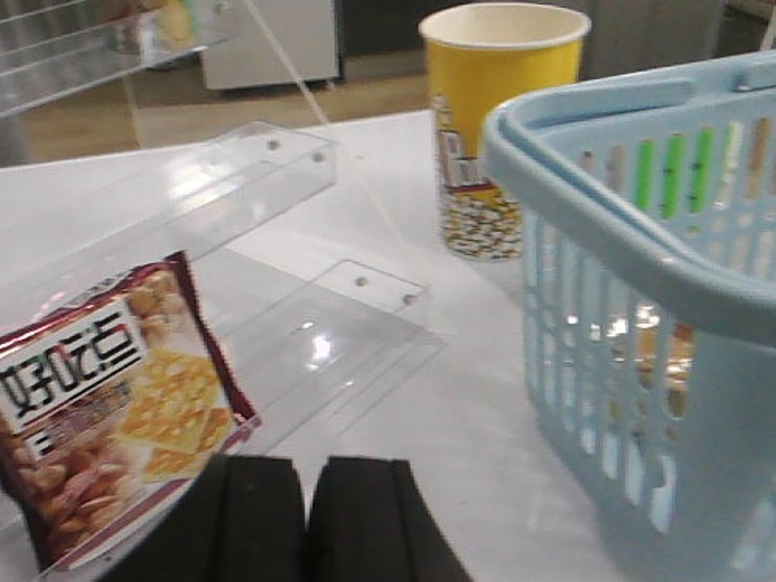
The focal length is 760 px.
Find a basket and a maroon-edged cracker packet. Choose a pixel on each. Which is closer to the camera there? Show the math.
Basket: pixel (657, 179), depth ≈ 44.1 cm
Maroon-edged cracker packet: pixel (100, 405), depth ≈ 38.6 cm
Compare the depths: 38.6 < 44.1
Closer to the camera: maroon-edged cracker packet
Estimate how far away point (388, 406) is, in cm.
50.0
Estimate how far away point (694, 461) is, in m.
0.32
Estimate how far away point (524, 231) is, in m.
0.40
